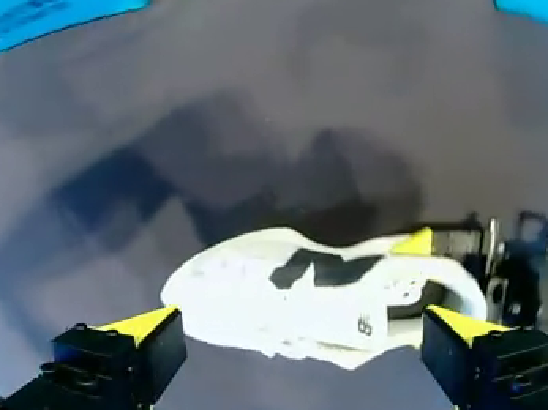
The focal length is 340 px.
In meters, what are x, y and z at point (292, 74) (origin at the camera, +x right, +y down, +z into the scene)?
(0.017, -0.128, 0.312)

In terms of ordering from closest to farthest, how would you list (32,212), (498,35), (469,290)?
(469,290) < (498,35) < (32,212)

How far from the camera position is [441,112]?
11.89 inches

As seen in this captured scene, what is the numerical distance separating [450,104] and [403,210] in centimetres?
12.3

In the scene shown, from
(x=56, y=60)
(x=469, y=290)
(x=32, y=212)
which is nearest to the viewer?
(x=469, y=290)

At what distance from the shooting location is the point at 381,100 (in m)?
0.307

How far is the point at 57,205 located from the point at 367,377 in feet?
1.414

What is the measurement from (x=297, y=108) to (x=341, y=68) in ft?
0.197

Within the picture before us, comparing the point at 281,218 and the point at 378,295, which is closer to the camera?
the point at 378,295

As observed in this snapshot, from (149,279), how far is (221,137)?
18.0 cm

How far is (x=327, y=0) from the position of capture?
0.975ft

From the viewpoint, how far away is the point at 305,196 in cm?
32.7

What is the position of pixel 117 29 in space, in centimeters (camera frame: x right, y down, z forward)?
(-18.8, -20.1, 32.1)

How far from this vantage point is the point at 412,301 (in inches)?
11.28

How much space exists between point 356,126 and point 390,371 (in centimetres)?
28.4

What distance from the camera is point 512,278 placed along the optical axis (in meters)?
0.233

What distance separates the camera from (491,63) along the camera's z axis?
11.30 inches

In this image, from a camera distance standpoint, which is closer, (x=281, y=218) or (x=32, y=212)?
(x=281, y=218)

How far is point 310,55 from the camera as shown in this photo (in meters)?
0.308

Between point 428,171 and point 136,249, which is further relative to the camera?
point 136,249

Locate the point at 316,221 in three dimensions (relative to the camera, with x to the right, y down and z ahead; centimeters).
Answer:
(4.2, 1.7, 33.0)

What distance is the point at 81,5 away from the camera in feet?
0.918

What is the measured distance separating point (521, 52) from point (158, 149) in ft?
1.409
